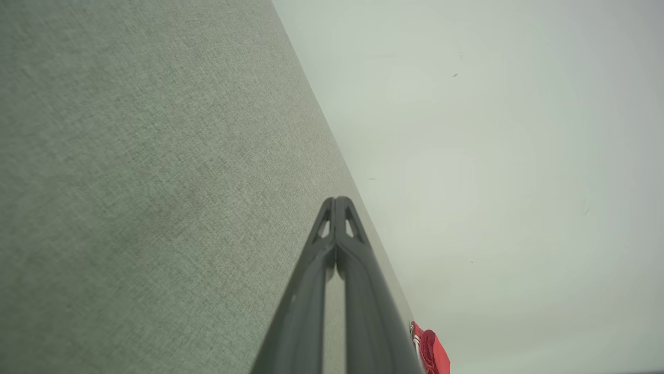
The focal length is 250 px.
Q: nearer the camera? pixel column 537, row 286 or pixel column 60, row 81
A: Pixel column 60, row 81
Q: nearer the camera? pixel column 454, row 162 or pixel column 224, row 45
A: Pixel column 224, row 45
Q: nearer the camera? pixel column 117, row 190 or pixel column 552, row 240
A: Pixel column 117, row 190
Q: distance from camera to pixel column 534, row 277? Roughly is fine.
A: 707 millimetres
Q: So how far is pixel column 60, row 81 from pixel column 534, row 277? Roughly is fine.
A: 965 millimetres
